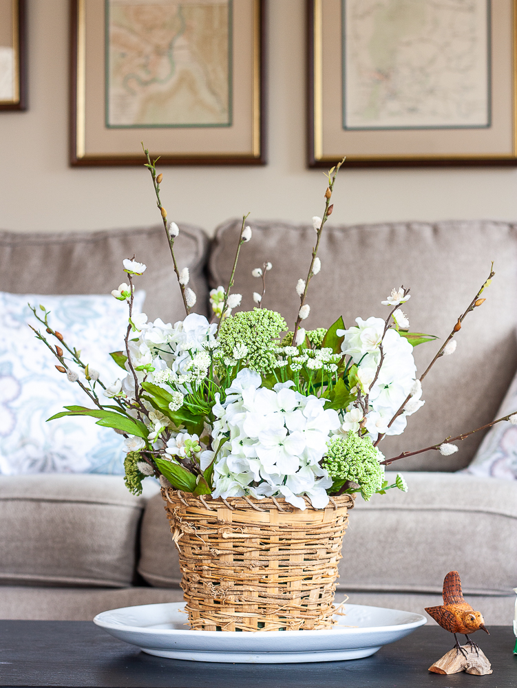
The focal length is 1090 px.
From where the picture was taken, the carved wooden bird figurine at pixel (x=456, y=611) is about 1.237 meters away.
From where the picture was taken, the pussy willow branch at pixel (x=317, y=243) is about 1.250 meters away.
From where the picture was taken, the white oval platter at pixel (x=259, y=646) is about 1.229 meters away.
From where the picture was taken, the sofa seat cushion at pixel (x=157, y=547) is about 1.905 meters away.
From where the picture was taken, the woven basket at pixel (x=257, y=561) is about 1.226 meters away.
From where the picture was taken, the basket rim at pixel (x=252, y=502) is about 1.222 meters away.
